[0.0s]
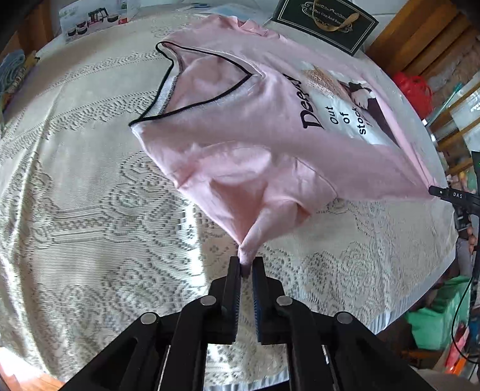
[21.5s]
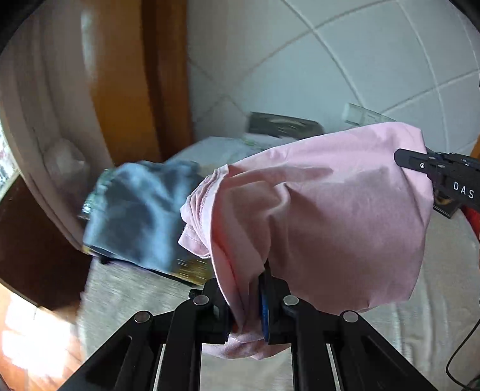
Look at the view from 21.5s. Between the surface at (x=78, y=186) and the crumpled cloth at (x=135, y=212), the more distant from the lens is the surface at (x=78, y=186).
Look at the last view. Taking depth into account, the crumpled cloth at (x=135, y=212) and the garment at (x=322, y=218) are 12.3 inches apart.
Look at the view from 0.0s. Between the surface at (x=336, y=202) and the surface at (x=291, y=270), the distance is 4.0 inches.
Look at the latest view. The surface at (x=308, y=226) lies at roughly 5.7 inches from the camera.
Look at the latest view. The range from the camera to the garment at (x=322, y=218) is 5.8 inches.
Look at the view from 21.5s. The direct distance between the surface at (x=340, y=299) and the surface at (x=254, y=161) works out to 5.5 inches.
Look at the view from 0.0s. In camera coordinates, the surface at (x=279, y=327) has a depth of 2.5 inches.
